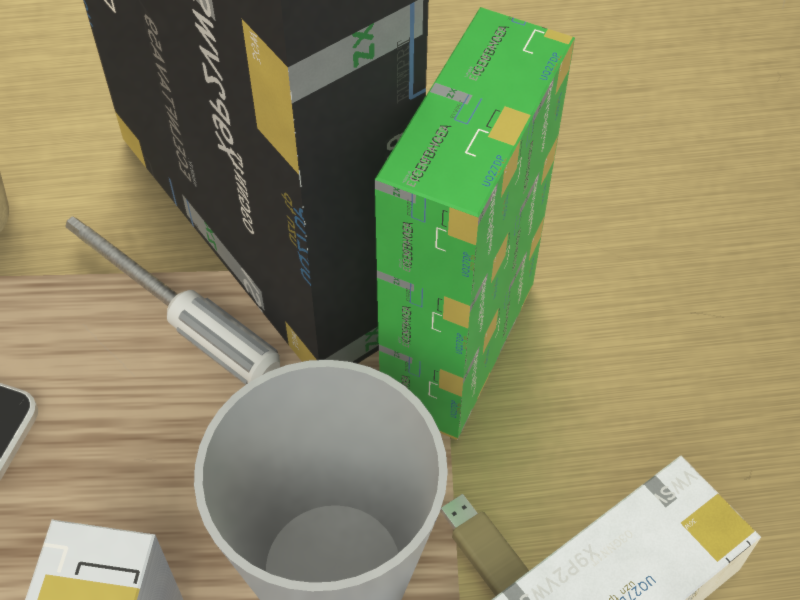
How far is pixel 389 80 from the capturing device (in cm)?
42.7

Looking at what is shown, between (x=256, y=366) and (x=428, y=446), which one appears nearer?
(x=428, y=446)

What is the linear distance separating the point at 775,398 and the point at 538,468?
119 mm

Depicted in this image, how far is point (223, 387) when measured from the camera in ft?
1.85

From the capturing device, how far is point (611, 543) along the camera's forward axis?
481 millimetres

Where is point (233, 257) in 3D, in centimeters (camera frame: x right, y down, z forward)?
(-8.0, -2.0, 57.7)

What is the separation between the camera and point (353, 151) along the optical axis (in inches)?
17.47

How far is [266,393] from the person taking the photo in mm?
454

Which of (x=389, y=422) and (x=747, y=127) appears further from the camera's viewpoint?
(x=747, y=127)

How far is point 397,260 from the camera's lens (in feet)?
1.48

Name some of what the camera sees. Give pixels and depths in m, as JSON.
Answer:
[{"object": "screwdriver", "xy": [193, 315], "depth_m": 0.562}, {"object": "USB stick", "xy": [483, 545], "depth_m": 0.511}]

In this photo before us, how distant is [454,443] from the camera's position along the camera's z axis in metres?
0.55

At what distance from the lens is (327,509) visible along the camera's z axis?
0.53 m

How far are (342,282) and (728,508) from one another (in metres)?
0.18

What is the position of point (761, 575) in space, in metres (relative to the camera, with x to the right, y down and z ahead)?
(0.155, 0.118, 0.515)

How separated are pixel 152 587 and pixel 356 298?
0.15m

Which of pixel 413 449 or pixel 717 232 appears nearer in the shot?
pixel 413 449
